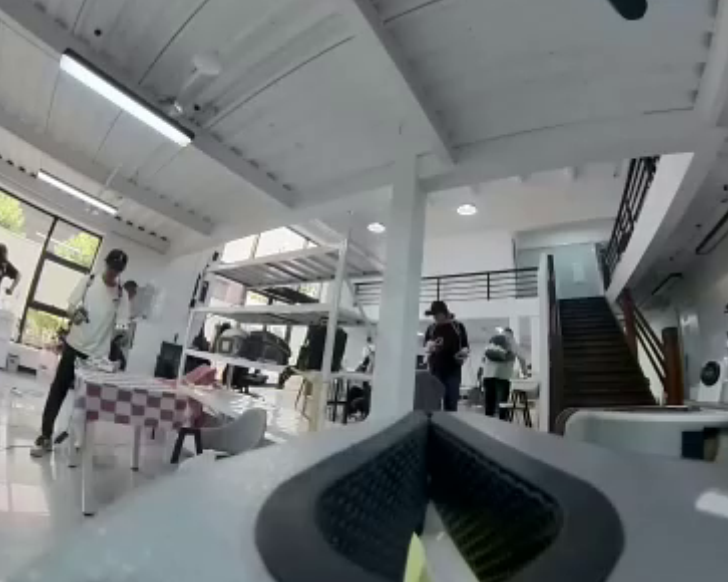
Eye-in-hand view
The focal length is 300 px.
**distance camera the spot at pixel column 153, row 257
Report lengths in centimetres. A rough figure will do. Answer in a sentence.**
The camera is separated from the spot at pixel column 153, row 257 by 559 centimetres.

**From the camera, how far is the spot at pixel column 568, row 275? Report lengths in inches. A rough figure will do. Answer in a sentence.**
From where the picture was taken, the spot at pixel column 568, row 275 is about 266 inches away.

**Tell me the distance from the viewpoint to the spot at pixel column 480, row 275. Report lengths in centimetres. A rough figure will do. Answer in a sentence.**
The spot at pixel column 480, row 275 is at a depth of 759 centimetres.

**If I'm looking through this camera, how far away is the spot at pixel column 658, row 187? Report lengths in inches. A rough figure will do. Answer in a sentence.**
The distance from the camera to the spot at pixel column 658, row 187 is 83 inches.

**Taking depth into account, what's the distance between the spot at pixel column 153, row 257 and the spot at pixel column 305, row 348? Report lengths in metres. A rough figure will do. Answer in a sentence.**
A straight line from the spot at pixel column 153, row 257 to the spot at pixel column 305, row 348 would be 5.36 metres long.

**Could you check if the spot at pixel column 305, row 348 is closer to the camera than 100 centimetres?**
No.

